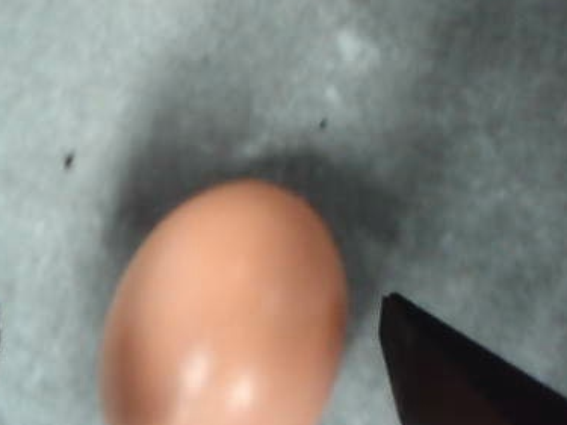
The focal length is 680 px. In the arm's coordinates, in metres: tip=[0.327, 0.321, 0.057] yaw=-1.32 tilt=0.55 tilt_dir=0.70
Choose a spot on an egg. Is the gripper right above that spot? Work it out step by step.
Egg: pixel (226, 344)
Going straight down, the gripper lands at: (194, 319)
Error right in the image ≈ 0.009 m
Error up in the image ≈ -0.002 m
Image right, in the arm's axes = (cos(yaw), sin(yaw)) = (cos(-1.32), sin(-1.32)) = (0.248, -0.969)
Image up, in the arm's axes = (-sin(yaw), cos(yaw)) = (0.969, 0.248)
Move = error right * image right + error up * image up = 0.009 * (0.248, -0.969) + (-0.002) * (0.969, 0.248) = (0.000, -0.009) m
Target = tip + move = (0.327, 0.321) + (0.000, -0.009) = (0.327, 0.312) m
Length of the move = sqrt(0.000^2 + (-0.009)^2) = 0.009 m
Lined up (within 0.02 m)? 0.009 < 0.02, so yes
